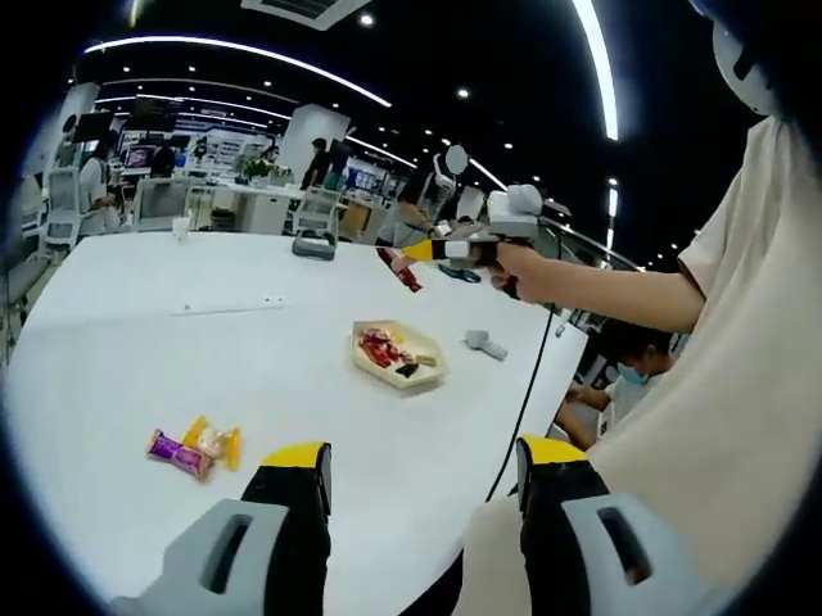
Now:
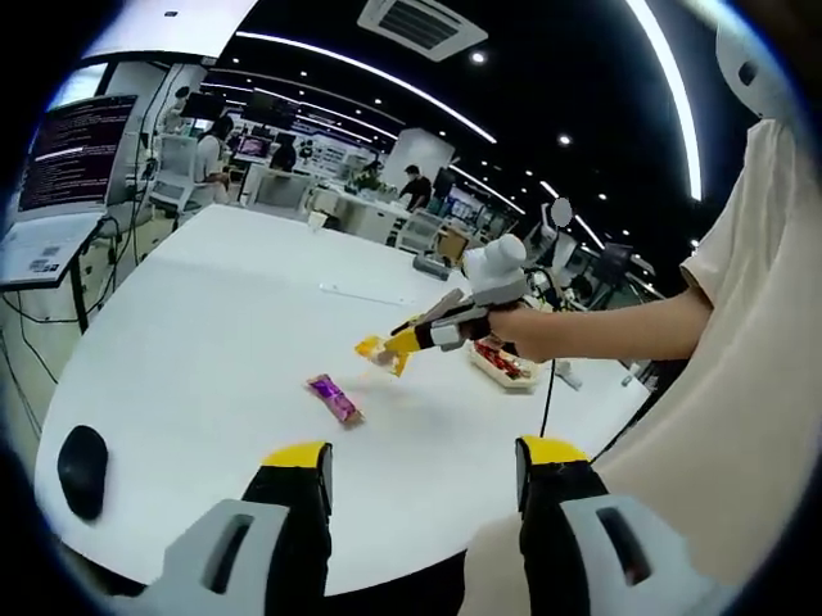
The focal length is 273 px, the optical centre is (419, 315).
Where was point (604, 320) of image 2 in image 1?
moved
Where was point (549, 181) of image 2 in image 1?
[450, 138]
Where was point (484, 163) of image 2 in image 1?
[382, 129]
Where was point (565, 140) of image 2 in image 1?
[464, 93]
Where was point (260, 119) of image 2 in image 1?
[144, 127]
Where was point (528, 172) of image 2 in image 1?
[427, 131]
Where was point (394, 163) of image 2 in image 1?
[288, 144]
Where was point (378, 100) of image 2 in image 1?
[268, 82]
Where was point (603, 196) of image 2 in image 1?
[509, 146]
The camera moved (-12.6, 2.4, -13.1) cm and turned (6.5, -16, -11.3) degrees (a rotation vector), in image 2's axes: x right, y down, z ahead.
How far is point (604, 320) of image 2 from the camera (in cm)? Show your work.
Same point in image 1: it moved, so can't triangulate
Estimated depth ~ 26.4 cm
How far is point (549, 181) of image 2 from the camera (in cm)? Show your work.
Same point in image 1: (450, 138)
Lens distortion: too large to triangulate
Estimated depth ~ 470.9 cm
